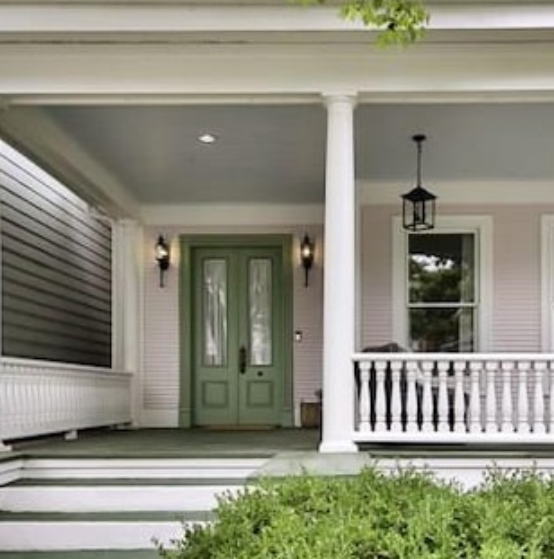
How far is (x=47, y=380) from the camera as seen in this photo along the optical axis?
719 cm

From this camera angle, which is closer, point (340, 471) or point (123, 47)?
point (340, 471)

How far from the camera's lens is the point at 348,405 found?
542 cm

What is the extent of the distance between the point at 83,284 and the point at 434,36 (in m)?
6.70

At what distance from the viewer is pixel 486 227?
28.5 ft

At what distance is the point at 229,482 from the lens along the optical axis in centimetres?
541

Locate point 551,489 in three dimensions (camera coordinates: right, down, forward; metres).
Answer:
(1.19, 0.91, 3.20)

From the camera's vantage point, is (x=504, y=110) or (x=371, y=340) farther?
(x=371, y=340)

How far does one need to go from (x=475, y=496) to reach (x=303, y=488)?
709 millimetres

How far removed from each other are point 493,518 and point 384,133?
4.98 meters

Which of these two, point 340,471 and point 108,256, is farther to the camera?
point 108,256

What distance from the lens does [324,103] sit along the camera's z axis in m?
5.64

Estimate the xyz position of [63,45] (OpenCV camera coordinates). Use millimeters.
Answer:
(-1479, -1641, 5742)

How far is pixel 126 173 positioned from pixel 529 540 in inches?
264

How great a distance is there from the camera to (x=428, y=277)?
8877 millimetres

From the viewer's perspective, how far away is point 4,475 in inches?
217

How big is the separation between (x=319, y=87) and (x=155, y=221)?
4605 mm

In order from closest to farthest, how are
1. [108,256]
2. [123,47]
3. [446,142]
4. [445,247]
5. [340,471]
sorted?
[340,471], [123,47], [446,142], [445,247], [108,256]

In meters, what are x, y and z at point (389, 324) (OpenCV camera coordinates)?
(1.31, 0.52, 8.84)

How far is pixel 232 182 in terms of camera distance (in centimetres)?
872

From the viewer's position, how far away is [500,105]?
6.14 metres

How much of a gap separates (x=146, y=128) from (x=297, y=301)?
318 centimetres

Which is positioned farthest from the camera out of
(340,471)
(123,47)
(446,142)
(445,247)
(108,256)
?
(108,256)
